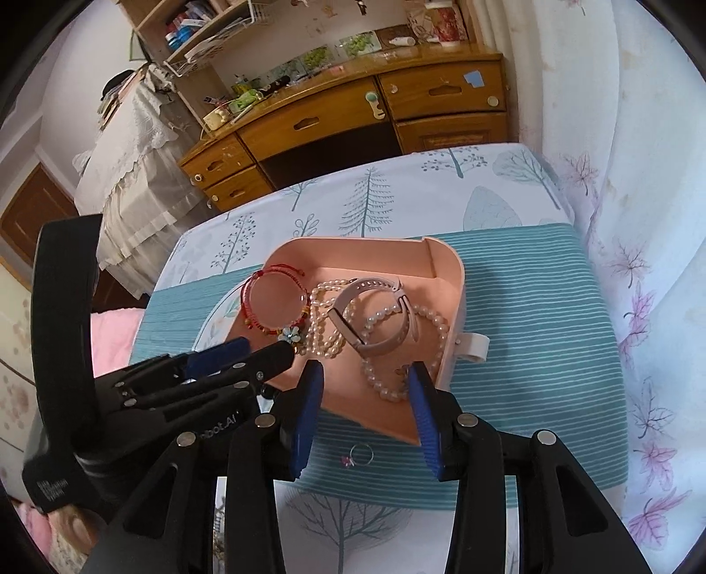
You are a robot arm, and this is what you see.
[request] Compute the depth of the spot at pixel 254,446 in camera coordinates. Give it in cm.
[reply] Roughly 6.5 centimeters from the viewpoint.
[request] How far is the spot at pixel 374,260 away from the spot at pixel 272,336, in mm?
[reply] Close to 129 millimeters.
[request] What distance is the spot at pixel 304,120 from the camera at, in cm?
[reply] I'd estimate 80.6 centimeters.
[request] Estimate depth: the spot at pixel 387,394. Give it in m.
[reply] Around 0.214 meters.
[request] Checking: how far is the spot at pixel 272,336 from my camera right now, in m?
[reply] It's about 0.267 meters away.
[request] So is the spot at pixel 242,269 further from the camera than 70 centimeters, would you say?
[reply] no
